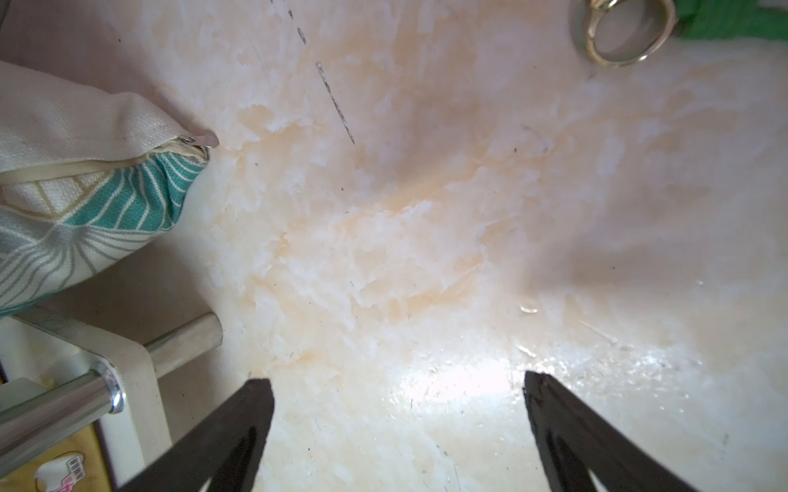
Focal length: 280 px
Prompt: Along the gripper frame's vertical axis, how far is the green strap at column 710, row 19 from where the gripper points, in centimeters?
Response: 10.7 up

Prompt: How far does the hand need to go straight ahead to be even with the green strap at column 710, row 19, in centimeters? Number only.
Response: 4.1

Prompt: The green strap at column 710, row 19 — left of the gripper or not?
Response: No

